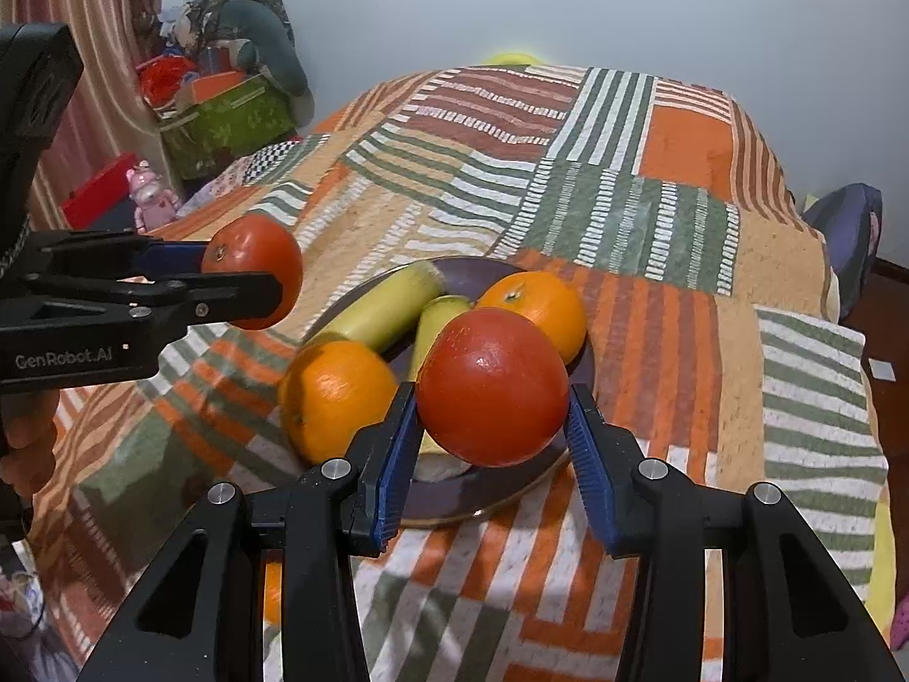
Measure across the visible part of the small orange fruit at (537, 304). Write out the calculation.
True size: about 5.6 cm
Edge pixels: (499, 280), (585, 335)
Apparent size = sqrt((585 - 499)^2 + (335 - 280)^2) = 102 px
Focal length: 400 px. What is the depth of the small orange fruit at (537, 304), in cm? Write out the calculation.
Distance from the camera = focal length * true size / apparent size = 400 * 5.6 / 102 = 22.0 cm
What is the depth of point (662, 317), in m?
0.26
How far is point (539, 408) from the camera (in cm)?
9.5
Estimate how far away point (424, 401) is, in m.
0.10
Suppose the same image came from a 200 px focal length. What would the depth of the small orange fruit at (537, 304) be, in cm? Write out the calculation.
Distance from the camera = focal length * true size / apparent size = 200 * 5.6 / 102 = 11.0 cm
